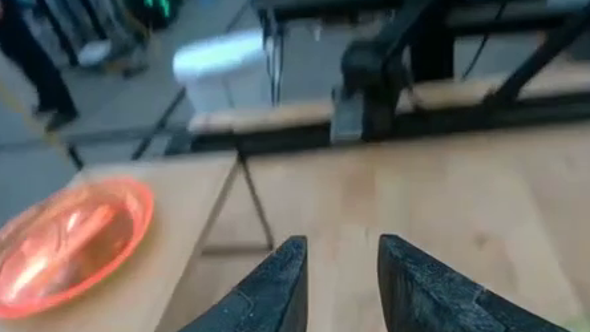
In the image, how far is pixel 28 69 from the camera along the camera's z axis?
3.032 metres

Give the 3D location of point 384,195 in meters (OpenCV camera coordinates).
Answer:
(0.121, 0.041, 0.577)

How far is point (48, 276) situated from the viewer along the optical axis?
0.349 meters

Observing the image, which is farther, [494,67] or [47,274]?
[494,67]

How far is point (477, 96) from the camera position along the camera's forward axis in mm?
696

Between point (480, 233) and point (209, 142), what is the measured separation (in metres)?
0.473

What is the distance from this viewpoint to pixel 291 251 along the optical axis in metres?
0.093

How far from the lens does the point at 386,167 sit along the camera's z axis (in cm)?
62.5

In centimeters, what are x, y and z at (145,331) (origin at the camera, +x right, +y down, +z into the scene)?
(-10.2, 11.4, 29.1)

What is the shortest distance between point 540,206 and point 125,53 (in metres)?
4.159

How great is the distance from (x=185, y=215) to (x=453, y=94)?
0.519 m

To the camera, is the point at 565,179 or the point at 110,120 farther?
the point at 110,120

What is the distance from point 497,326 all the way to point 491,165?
57.5 centimetres

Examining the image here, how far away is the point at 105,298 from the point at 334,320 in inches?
8.77

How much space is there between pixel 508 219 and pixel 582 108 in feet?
0.838

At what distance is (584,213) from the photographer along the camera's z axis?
479 millimetres

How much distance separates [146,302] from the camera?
1.028 feet

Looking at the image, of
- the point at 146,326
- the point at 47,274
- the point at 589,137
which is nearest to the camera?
the point at 146,326

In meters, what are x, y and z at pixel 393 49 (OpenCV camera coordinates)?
(0.144, -0.168, 0.626)

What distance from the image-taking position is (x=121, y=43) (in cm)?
417.9

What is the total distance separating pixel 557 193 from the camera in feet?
1.683

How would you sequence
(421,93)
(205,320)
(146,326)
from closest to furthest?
(205,320), (146,326), (421,93)

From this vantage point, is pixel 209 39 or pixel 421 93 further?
pixel 209 39
